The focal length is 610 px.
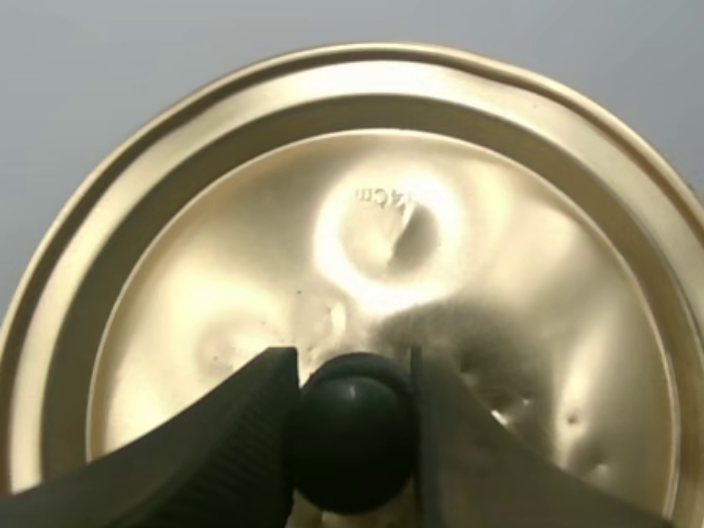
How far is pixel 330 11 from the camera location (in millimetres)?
276

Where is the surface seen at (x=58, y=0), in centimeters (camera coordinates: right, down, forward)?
(-12.4, -11.2, 26.4)

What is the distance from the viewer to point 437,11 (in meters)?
0.285

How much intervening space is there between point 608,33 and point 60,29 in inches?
10.62

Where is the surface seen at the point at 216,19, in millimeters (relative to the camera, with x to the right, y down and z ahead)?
(-61, -111, 276)

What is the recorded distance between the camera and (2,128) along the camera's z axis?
279 mm

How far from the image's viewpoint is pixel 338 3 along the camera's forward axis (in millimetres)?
276

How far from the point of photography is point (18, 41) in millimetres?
268

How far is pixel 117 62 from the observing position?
11.02 inches

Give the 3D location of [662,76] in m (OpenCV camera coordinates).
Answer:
(0.181, -0.110, 0.332)

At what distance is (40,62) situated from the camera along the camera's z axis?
0.273 meters

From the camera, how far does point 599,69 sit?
12.56 inches

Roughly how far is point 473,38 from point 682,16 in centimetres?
13.1

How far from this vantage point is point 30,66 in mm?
273
